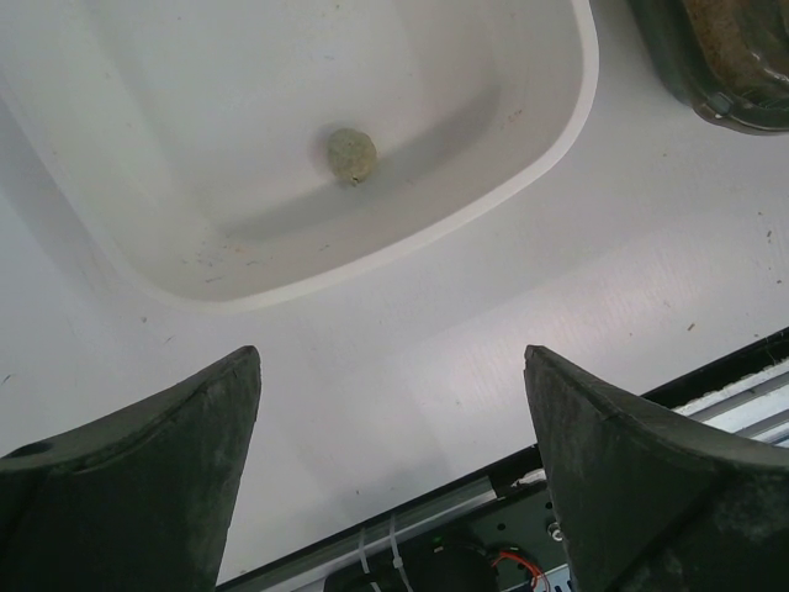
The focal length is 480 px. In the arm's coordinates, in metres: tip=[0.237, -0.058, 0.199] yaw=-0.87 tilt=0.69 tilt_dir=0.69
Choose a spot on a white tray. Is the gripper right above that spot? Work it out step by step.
White tray: pixel (179, 117)
Going straight down, the gripper lands at: (392, 274)
Gap right in the image ~ -0.137 m
Gap up in the image ~ 0.103 m
Image right, in the arm's axes = (cos(yaw), sin(yaw)) = (cos(-0.87), sin(-0.87)) = (0.645, -0.764)
Image up, in the arm's axes = (-sin(yaw), cos(yaw)) = (0.764, 0.645)
Move = gap right * image right + gap up * image up = -0.137 * (0.645, -0.764) + 0.103 * (0.764, 0.645) = (-0.010, 0.171) m
Goal = tip + move = (0.237, -0.058) + (-0.010, 0.171) = (0.227, 0.113) m
Length of the move = sqrt((-0.010)**2 + 0.171**2) = 0.171 m
Lined up (within 0.02 m)? 0.171 >= 0.02, so no
